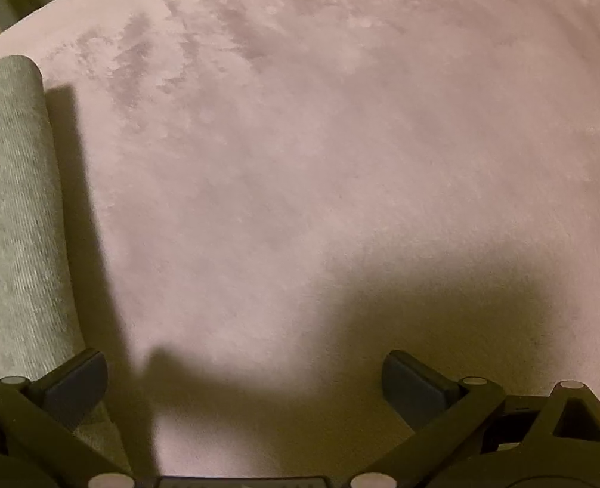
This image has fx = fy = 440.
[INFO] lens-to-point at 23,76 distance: 22.2cm
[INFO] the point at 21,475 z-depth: 4.9cm
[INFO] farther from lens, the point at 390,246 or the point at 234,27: the point at 234,27
